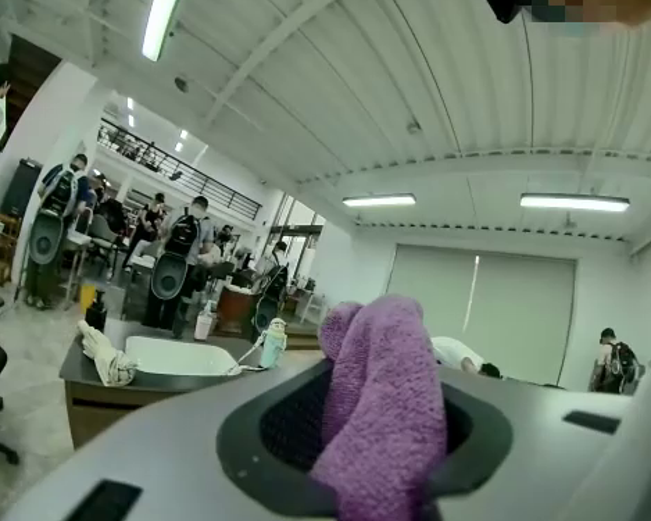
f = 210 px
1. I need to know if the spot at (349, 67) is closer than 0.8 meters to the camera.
no
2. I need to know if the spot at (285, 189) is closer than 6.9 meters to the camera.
yes
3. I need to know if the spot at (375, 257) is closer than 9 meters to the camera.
yes
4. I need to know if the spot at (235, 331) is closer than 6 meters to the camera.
yes
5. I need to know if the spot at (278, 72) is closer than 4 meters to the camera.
yes
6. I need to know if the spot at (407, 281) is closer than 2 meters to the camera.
no
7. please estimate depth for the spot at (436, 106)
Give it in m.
Roughly 1.41 meters.
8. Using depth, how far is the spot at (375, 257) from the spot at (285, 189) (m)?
Roughly 2.40 meters.
